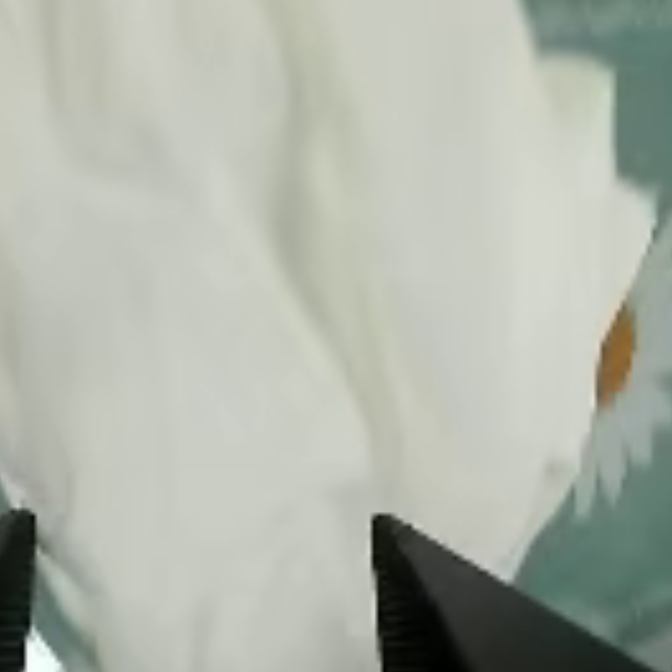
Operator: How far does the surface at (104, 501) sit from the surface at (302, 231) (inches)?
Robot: 4 inches.
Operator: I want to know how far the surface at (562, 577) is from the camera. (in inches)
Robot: 18 inches.
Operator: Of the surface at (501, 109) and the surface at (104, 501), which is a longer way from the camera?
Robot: The surface at (501, 109).
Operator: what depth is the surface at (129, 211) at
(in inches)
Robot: 12 inches.
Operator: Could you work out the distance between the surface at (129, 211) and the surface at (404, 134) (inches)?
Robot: 4 inches.
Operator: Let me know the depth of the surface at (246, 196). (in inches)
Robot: 13 inches.
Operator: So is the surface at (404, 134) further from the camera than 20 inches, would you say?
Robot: No.
